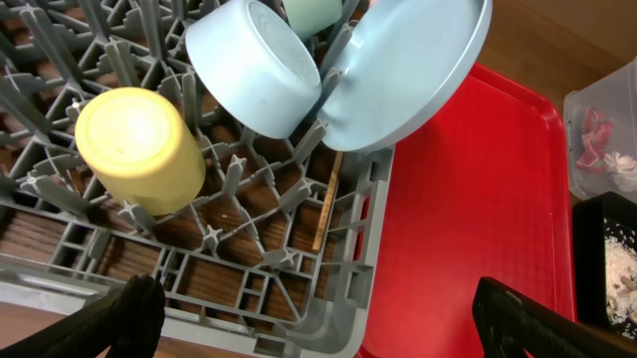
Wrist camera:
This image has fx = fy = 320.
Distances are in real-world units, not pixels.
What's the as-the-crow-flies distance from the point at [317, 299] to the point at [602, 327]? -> 37.3 cm
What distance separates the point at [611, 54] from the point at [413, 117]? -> 66.8 cm
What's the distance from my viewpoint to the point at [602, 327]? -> 39.1 cm
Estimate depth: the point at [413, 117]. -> 21.4 cm
